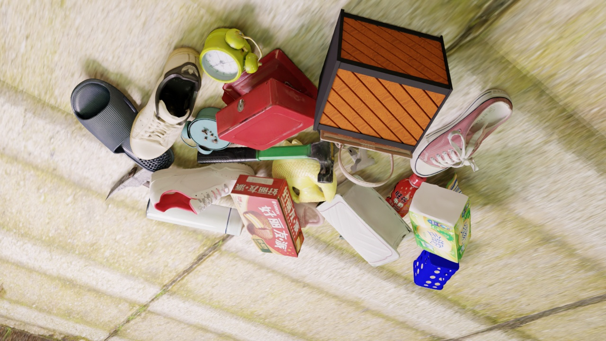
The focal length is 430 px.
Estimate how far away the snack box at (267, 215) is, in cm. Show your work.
Edge pixels: (253, 175), (289, 256)
True size across the view ≈ 20.5 cm
Size in pixels = √((289 − 253)² + (256 − 175)²) = 89 px
Distance from the camera = focal length × true size ÷ size in pixels = 430 × 20.5 ÷ 89 = 99.0 cm
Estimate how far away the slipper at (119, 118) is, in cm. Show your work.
Edge pixels: (80, 82), (166, 168)
True size across the view ≈ 24.8 cm
Size in pixels = √((166 − 80)² + (168 − 82)²) = 122 px
Distance from the camera = focal length × true size ÷ size in pixels = 430 × 24.8 ÷ 122 = 87.4 cm
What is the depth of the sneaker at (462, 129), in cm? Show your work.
Edge pixels: (413, 173), (510, 99)
True size across the view ≈ 23.2 cm
Size in pixels = √((510 − 413)² + (173 − 99)²) = 122 px
Distance from the camera = focal length × true size ÷ size in pixels = 430 × 23.2 ÷ 122 = 81.8 cm
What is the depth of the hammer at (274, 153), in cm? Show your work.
Edge pixels: (197, 161), (334, 161)
True size across the view ≈ 28.5 cm
Size in pixels = 334 − 197 = 137 px
Distance from the camera = focal length × true size ÷ size in pixels = 430 × 28.5 ÷ 137 = 89.5 cm
